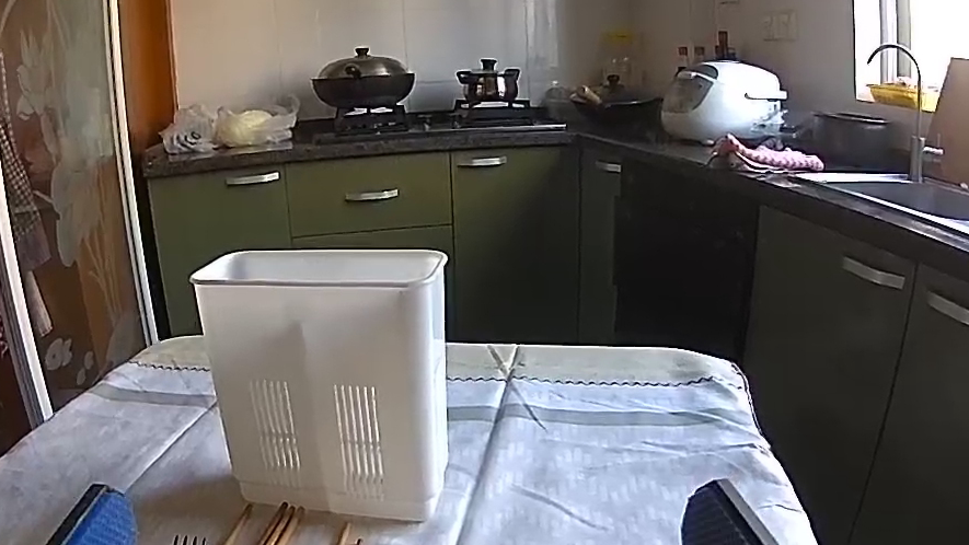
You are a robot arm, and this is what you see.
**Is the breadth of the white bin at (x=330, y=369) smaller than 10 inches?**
yes

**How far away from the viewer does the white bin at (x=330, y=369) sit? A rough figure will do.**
37 centimetres

